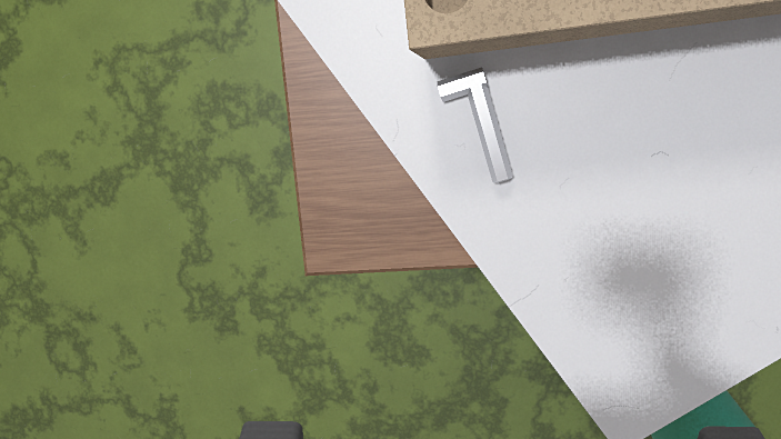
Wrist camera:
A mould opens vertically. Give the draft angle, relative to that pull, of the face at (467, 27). 90 degrees.
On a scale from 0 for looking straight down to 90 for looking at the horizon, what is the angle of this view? 13 degrees.
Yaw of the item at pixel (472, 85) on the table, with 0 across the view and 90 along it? 73 degrees.
